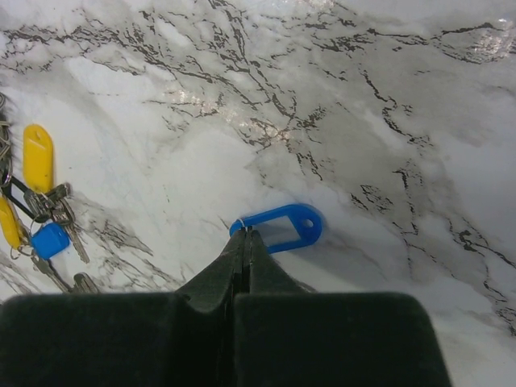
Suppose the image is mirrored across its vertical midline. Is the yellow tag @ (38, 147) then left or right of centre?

right

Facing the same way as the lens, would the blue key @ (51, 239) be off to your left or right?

left

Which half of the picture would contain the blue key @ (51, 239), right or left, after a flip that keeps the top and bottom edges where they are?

right

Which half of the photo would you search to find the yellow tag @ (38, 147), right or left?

left

